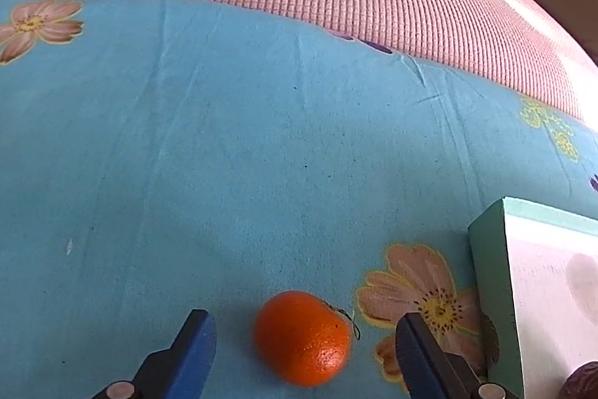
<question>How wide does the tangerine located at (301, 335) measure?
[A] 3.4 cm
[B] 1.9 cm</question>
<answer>[A]</answer>
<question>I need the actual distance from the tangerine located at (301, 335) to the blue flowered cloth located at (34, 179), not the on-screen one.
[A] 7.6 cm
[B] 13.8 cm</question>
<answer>[B]</answer>
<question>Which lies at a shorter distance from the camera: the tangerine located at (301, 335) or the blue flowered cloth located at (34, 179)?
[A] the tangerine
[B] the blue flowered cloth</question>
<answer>[A]</answer>
